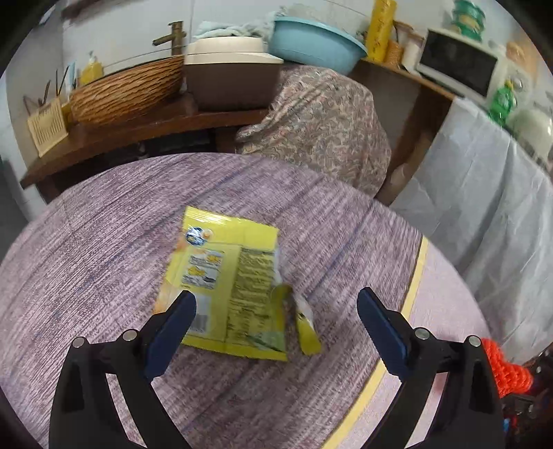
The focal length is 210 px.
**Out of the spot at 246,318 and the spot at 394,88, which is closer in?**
the spot at 246,318

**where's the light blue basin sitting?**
it's up on the wooden counter at the back, next to the brown and white bowls.

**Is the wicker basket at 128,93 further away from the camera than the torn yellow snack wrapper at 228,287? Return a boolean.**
true

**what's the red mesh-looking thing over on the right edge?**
it's hard to say for sure, but it looks like a bunched-up piece of bright red netting.

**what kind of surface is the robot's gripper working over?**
a table with a streaky purple-grey top

